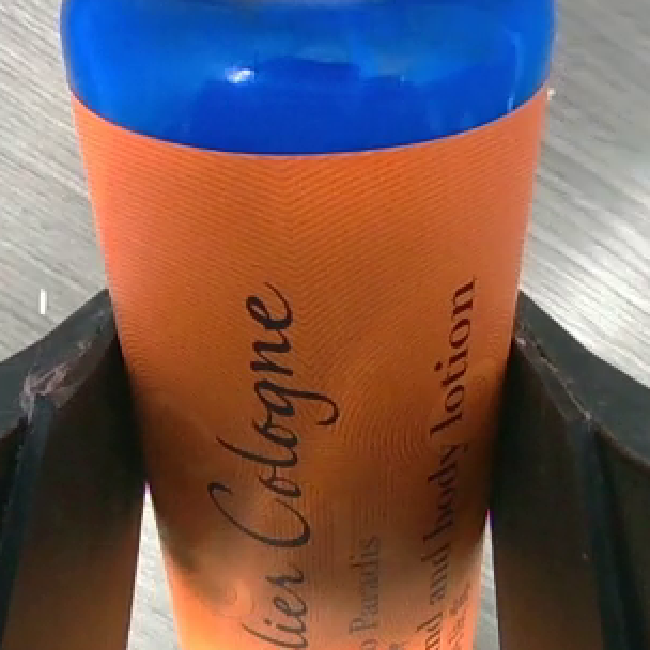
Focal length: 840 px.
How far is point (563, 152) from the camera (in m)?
0.194
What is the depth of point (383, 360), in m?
0.091
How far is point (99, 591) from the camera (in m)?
0.106
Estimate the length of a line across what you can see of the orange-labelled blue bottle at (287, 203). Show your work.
Physical span: about 4.9 cm
Endpoints: (93, 203), (529, 203)
Apparent span = 529 - 93 = 436 px
